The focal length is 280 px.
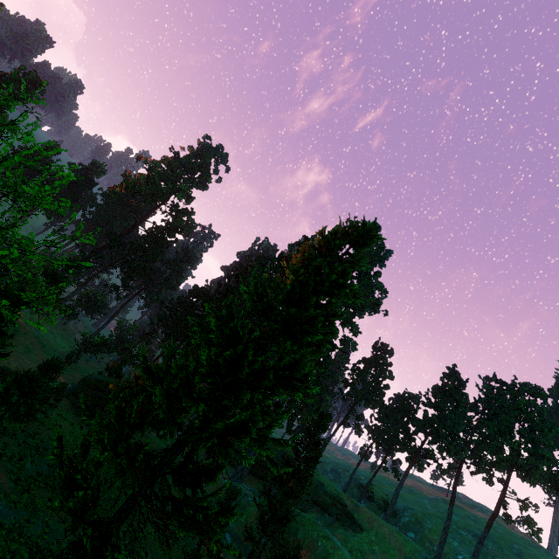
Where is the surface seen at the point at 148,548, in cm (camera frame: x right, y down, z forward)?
(-958, 1964, 2038)

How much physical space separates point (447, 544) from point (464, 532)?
9096 mm

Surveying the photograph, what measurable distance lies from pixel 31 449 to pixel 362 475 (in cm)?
7055

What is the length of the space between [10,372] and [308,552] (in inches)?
1390

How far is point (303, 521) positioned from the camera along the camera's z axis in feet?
109

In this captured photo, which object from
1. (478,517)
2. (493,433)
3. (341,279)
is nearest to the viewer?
(341,279)

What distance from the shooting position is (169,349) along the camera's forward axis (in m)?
11.5

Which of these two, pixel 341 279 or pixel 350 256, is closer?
pixel 341 279

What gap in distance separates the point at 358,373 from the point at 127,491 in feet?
149

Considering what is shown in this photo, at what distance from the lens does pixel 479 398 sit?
5719cm

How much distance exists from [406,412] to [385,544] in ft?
76.5

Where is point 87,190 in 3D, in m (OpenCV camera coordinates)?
(-52.82, -24.42, 77.00)

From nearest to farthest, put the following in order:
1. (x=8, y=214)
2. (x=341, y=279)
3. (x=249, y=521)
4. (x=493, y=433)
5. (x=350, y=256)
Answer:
(x=341, y=279), (x=350, y=256), (x=249, y=521), (x=493, y=433), (x=8, y=214)

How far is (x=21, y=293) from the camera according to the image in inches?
423

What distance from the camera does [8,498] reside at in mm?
15891

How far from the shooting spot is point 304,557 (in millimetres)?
30172

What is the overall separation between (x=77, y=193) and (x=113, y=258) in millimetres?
16482

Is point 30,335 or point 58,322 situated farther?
point 58,322

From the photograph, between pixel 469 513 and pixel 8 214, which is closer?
pixel 469 513

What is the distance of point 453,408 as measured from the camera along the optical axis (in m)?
51.2

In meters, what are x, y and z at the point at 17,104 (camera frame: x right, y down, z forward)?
(-7.98, -5.34, 8.52)

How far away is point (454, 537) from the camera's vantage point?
5459 centimetres

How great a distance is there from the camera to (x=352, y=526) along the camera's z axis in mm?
40344
